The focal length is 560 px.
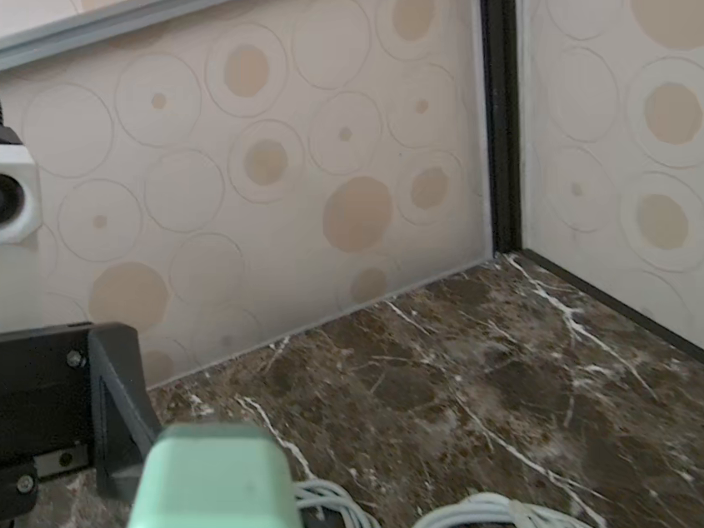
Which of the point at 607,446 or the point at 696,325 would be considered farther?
the point at 696,325

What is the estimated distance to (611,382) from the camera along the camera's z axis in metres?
0.638

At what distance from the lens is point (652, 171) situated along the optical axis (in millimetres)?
675

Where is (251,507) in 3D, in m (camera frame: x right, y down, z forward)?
(-0.015, 0.032, 0.079)

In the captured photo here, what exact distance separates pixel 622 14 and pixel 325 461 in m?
0.518

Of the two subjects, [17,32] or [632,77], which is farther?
[632,77]

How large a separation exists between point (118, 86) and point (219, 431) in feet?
1.946

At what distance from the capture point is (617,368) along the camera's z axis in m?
0.652

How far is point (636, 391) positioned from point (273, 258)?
0.418 m

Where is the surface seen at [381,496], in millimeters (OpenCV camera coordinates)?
(19, 198, 544)

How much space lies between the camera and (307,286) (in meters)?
0.814

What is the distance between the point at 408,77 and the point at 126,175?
15.07 inches

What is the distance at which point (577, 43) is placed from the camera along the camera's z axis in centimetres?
69.7

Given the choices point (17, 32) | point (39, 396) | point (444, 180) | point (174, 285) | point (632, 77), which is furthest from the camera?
point (444, 180)

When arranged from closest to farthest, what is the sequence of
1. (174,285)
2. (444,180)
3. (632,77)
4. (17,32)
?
(17,32) < (632,77) < (174,285) < (444,180)

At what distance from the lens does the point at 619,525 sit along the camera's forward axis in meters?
0.512

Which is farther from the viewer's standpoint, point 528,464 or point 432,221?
point 432,221

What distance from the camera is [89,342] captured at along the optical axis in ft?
0.712

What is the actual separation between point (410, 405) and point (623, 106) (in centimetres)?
37.4

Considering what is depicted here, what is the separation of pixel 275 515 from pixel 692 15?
0.634 metres

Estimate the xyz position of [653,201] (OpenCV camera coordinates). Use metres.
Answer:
(0.304, -0.064, 0.688)

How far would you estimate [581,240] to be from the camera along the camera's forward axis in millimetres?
796

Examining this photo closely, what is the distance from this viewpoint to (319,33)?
681 mm
